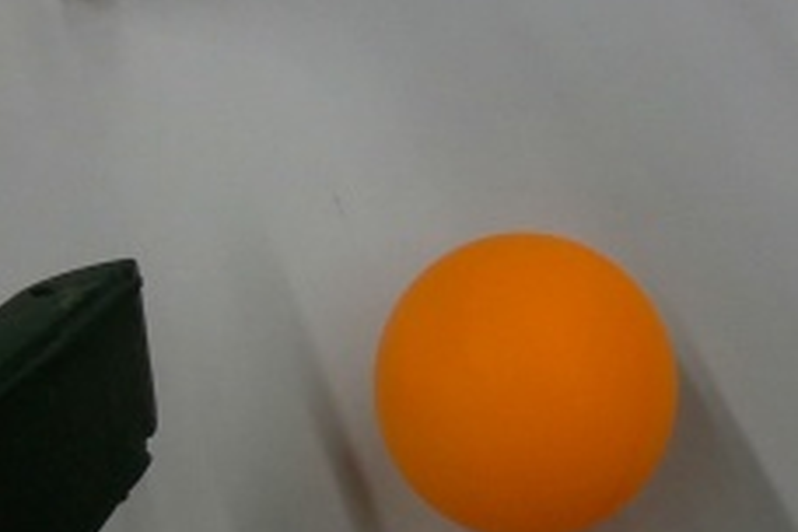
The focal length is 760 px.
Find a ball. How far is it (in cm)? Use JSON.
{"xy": [526, 386], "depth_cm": 8.5}
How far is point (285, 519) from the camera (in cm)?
11.3
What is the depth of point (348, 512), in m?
0.113
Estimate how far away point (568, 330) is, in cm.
8.7
